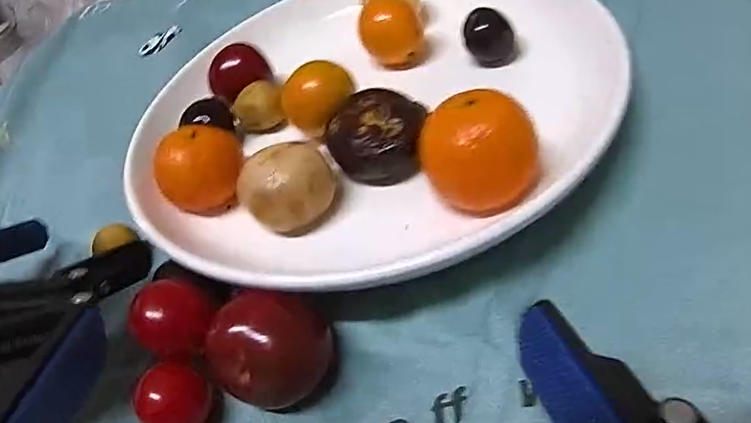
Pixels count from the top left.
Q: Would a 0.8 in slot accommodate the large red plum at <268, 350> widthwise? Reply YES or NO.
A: NO
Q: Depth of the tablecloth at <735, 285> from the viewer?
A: ~4.6 in
